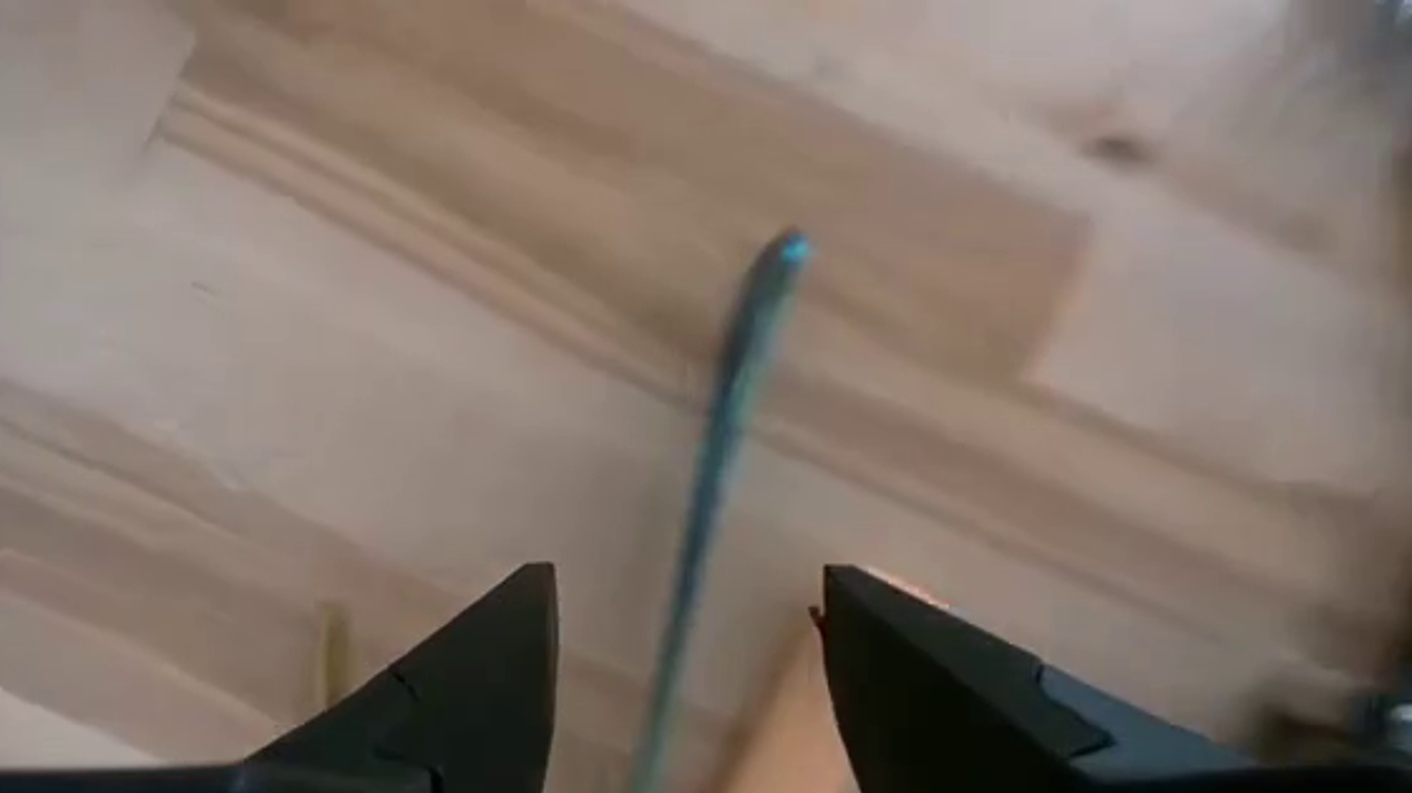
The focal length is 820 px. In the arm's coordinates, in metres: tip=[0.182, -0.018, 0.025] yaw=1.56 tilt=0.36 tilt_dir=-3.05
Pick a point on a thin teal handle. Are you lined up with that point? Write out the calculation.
Thin teal handle: at (718, 466)
Where the gripper would land: (688, 550)
Gap right in the image ≈ 0.006 m
Gap up in the image ≈ 0.015 m
Image right, in the arm's axes = (cos(yaw), sin(yaw)) = (cos(1.56), sin(1.56)) = (0.011, 1.000)
Image up, in the arm's axes = (-sin(yaw), cos(yaw)) = (-1.000, 0.011)
Move = gap right × image right + gap up × image up = 0.006 × (0.011, 1.000) + 0.015 × (-1.000, 0.011) = (-0.015, 0.006) m
Goal = tip + move = (0.182, -0.018) + (-0.015, 0.006) = (0.167, -0.012) m
Length of the move = √((-0.015)² + 0.006²) = 0.016 m
Lined up (within 0.02 m)? 0.016 < 0.02, so yes
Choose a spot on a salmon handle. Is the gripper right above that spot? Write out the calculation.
Salmon handle: at (771, 753)
Where the gripper would land: (688, 550)
Gap right in the image ≈ 0.015 m
Gap up in the image ≈ -0.038 m
Image right, in the arm's axes = (cos(yaw), sin(yaw)) = (cos(1.56), sin(1.56)) = (0.011, 1.000)
Image up, in the arm's axes = (-sin(yaw), cos(yaw)) = (-1.000, 0.011)
Move = gap right × image right + gap up × image up = 0.015 × (0.011, 1.000) + (-0.038) × (-1.000, 0.011) = (0.038, 0.015) m
Goal = tip + move = (0.182, -0.018) + (0.038, 0.015) = (0.220, -0.003) m
Length of the move = √(0.038² + 0.015²) = 0.041 m
Lined up (within 0.02 m)? 0.041 ≥ 0.02, so no
